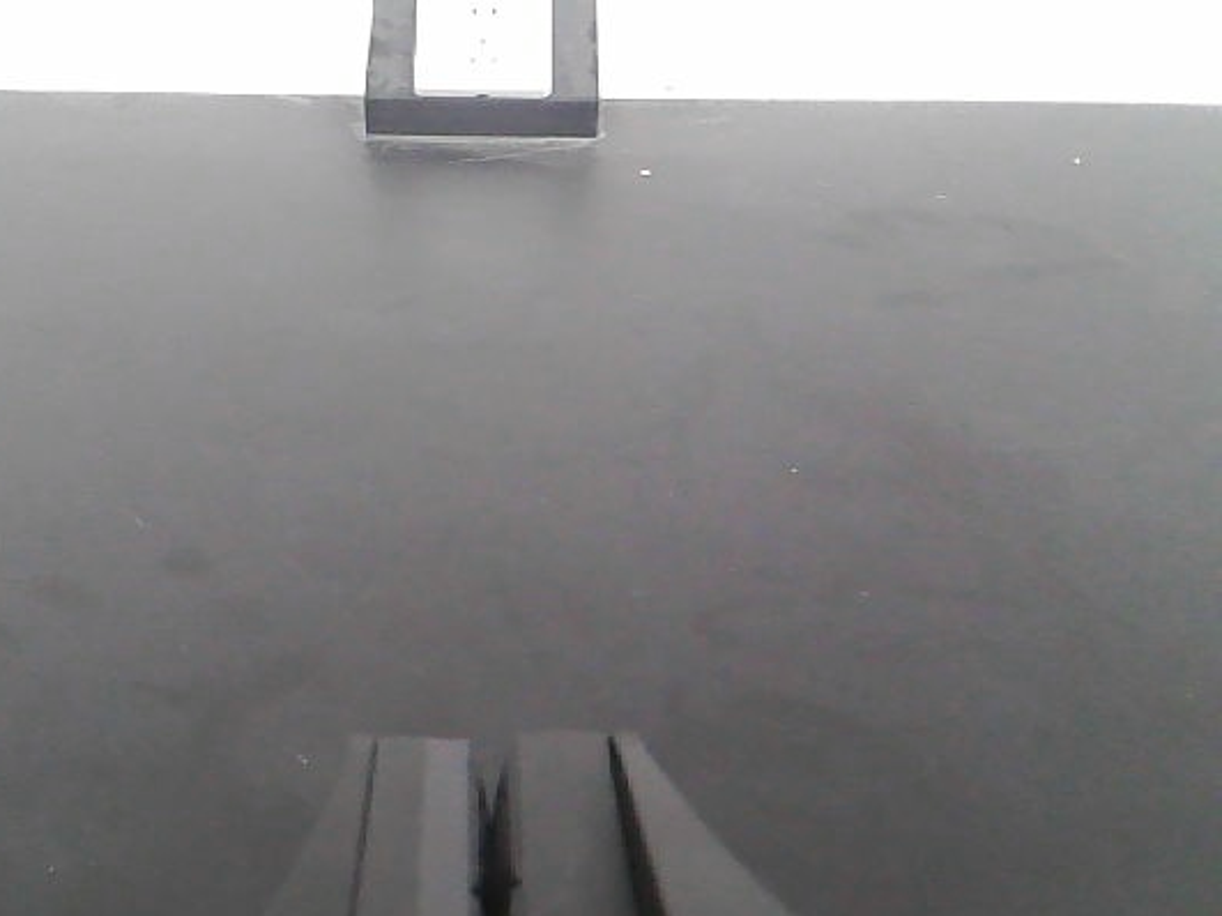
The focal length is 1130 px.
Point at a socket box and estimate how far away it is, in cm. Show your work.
Pixel: (482, 65)
Endpoints: (369, 70), (597, 70)
Apparent size = 597 − 369 = 228 px
Real size ≈ 14.4 cm
Distance from the camera = focal length × real size ÷ apparent size = 1130 × 14.4 ÷ 228 = 71.4 cm
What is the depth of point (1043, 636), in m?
0.339
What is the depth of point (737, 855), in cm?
27.4
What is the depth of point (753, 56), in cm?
78.0
